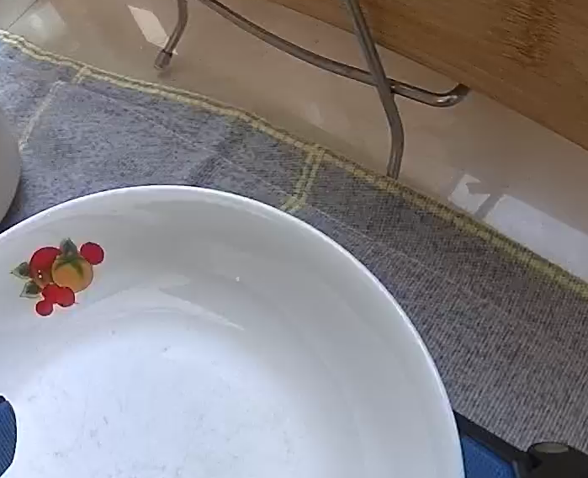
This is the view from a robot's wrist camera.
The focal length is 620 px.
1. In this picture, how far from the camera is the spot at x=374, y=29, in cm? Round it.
20 cm
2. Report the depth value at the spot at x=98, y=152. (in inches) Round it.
11 in
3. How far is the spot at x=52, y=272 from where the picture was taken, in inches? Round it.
7 in
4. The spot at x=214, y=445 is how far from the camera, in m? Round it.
0.15 m
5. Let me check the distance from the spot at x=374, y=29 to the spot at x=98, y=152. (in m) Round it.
0.14 m
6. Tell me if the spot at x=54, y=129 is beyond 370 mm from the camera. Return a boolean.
false
